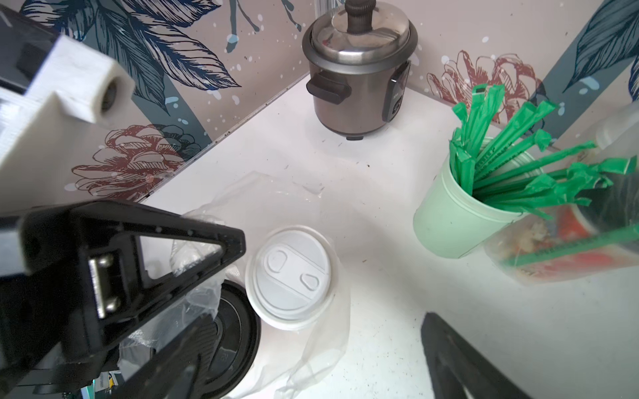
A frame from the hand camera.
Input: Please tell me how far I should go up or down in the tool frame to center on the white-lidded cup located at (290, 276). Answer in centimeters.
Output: Down: 6.4 cm
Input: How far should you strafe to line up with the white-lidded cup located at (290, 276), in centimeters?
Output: Left: 2.6 cm
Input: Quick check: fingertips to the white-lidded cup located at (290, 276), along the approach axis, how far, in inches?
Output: 3.5 in
